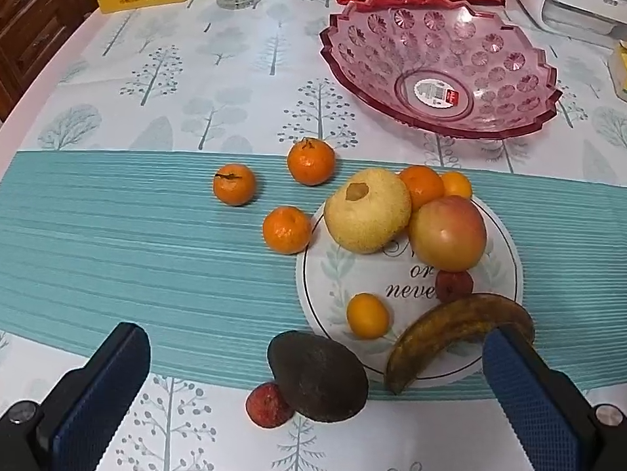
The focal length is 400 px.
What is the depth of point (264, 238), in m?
0.34
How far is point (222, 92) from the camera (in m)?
0.47
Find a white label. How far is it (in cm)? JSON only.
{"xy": [432, 92], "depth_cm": 46.0}
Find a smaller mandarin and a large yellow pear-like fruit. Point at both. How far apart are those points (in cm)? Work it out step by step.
Smaller mandarin: pixel (454, 181), depth: about 35.8 cm
Large yellow pear-like fruit: pixel (370, 208), depth: about 30.6 cm
Offset across the image: about 9.1 cm
Depth offset = 35.8 - 30.6 = 5.2 cm
Straight-line distance = sqrt(offset across the image^2 + depth offset^2) = sqrt(9.1^2 + 5.2^2) = 10.5 cm
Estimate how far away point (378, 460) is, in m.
0.26
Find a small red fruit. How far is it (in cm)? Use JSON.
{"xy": [268, 410], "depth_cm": 25.9}
